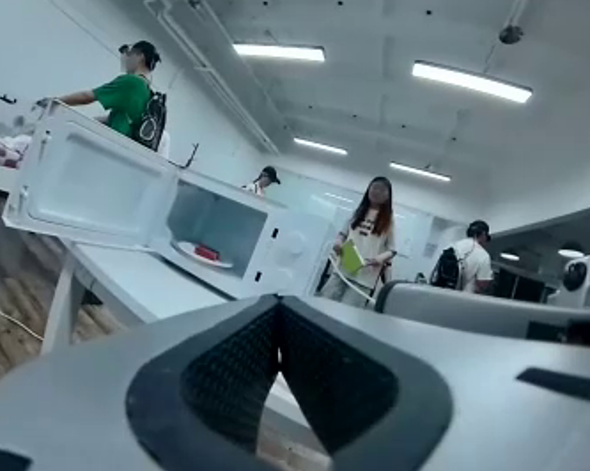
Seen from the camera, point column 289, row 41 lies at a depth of 3335mm.
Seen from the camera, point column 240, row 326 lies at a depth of 95mm.
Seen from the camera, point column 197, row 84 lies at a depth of 3860mm.
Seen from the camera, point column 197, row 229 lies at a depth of 872mm.
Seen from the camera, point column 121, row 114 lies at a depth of 1308mm.
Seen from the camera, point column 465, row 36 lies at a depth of 2243mm.
